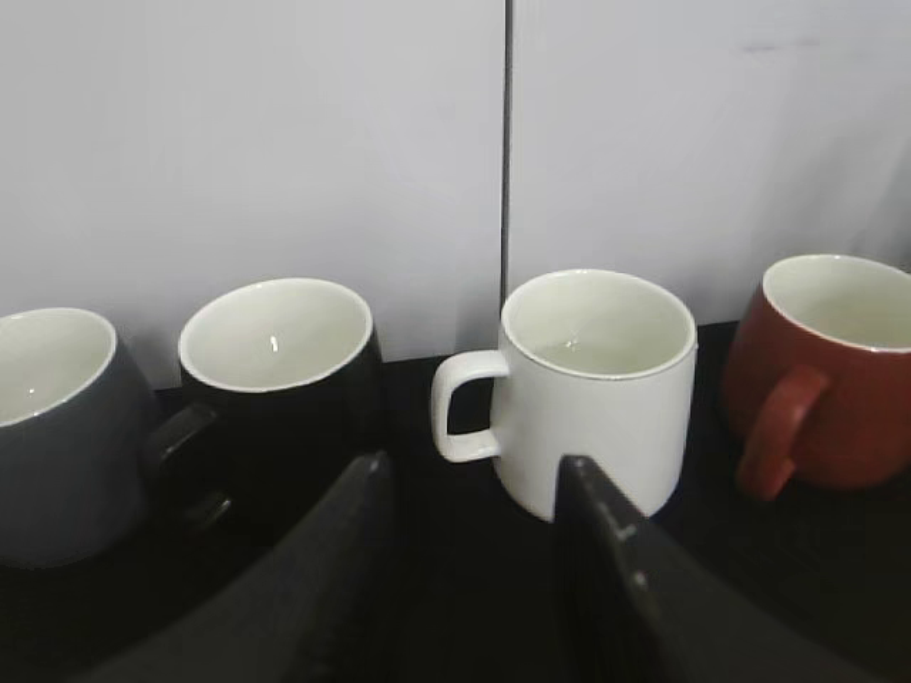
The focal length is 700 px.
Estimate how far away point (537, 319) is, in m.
0.33
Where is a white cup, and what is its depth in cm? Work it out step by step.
Location: (602, 376)
Opposite edges: (434, 379), (689, 408)
Size in pixels = √((689 - 434)² + (408 - 379)²) = 257 px
Physical size ≈ 10.4 cm
Depth = focal length · physical size / size in pixels = 700 · 10.4 / 257 = 28.3 cm
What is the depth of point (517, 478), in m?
0.30
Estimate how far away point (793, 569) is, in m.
0.28
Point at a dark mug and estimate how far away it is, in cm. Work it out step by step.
Location: (279, 356)
Opposite edges: (254, 526), (285, 279)
Size in pixels = √((285 - 254)² + (526 - 279)²) = 249 px
Physical size ≈ 11.2 cm
Depth = focal length · physical size / size in pixels = 700 · 11.2 / 249 = 31.5 cm
